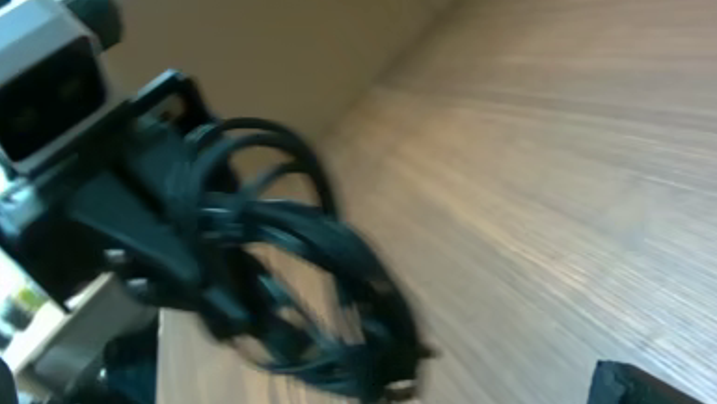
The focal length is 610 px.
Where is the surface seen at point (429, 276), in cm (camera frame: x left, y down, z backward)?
(-5.9, 6.3, -53.0)

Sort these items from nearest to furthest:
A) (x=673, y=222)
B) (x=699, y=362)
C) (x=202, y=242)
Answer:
1. (x=202, y=242)
2. (x=699, y=362)
3. (x=673, y=222)

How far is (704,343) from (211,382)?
0.507m

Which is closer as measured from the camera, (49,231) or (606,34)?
(49,231)

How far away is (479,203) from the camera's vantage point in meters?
0.550

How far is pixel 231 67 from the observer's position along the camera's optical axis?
93.1cm

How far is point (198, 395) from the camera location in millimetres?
678

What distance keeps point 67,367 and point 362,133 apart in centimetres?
191.4

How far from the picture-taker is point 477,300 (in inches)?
18.38

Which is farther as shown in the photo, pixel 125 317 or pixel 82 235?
pixel 125 317

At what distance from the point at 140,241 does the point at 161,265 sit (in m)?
0.011

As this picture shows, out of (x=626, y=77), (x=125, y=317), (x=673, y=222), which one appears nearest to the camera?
(x=673, y=222)

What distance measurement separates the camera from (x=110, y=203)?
208 millimetres

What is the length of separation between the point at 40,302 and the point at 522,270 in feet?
7.018

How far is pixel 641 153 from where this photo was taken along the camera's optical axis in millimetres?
450

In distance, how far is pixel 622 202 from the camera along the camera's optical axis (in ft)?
1.419

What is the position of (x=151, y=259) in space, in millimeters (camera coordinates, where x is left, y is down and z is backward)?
(70, 20, -201)

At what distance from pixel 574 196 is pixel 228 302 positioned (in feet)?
1.120

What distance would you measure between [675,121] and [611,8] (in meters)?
0.219

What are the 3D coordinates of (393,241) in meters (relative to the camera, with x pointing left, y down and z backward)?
(-0.034, 0.038, -0.611)

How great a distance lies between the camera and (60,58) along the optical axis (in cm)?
17.3

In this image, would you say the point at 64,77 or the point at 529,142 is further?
the point at 529,142

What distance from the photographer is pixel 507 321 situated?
1.415 ft
